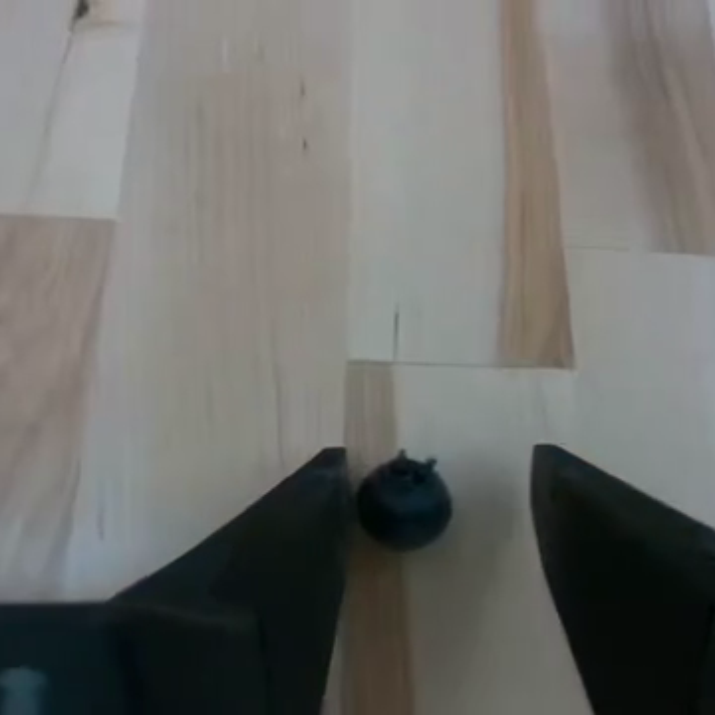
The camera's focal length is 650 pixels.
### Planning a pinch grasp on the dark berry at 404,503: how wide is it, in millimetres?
15 millimetres

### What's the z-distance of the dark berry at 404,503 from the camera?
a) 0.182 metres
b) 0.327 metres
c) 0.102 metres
c

